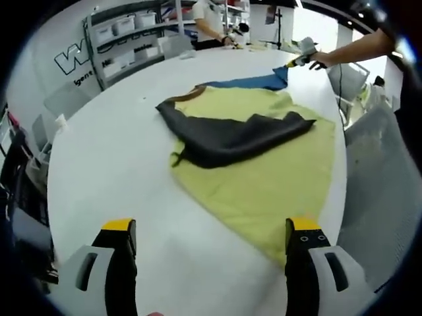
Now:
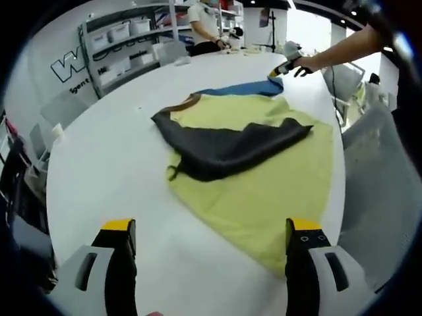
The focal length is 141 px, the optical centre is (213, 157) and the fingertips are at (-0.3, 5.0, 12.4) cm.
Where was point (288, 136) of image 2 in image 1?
[291, 129]
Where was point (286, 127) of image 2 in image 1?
[289, 120]
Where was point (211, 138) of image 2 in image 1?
[216, 127]
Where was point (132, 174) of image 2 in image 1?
[135, 161]
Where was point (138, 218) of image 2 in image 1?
[140, 212]
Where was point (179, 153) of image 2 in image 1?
[182, 140]
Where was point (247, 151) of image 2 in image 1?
[251, 141]
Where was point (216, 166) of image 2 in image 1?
[220, 155]
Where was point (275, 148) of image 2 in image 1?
[278, 139]
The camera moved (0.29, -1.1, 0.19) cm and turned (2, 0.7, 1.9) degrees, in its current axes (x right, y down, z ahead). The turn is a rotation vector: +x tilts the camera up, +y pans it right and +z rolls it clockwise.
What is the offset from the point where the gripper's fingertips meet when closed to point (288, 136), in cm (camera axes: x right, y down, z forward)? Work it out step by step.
In image 1: (291, 129)
Lens distortion: too large to triangulate
Depth by eye ≈ 24.1 cm
Right of the camera ≈ 14.4 cm
Down from the camera ≈ -4.1 cm
From the fingertips = (right, down, depth) − fingertips = (14.4, -4.1, 24.1) − (-0.3, 5.0, 12.4) = (14.7, -9.1, 11.7) cm
Is that point where the fingertips would close? no
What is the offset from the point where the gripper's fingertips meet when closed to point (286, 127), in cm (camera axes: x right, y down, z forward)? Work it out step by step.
In image 1: (289, 120)
Lens distortion: too large to triangulate
Depth by eye ≈ 26.6 cm
Right of the camera ≈ 15.5 cm
Down from the camera ≈ -6.5 cm
From the fingertips = (right, down, depth) − fingertips = (15.5, -6.5, 26.6) − (-0.3, 5.0, 12.4) = (15.8, -11.5, 14.2) cm
Is that point where the fingertips would close? no
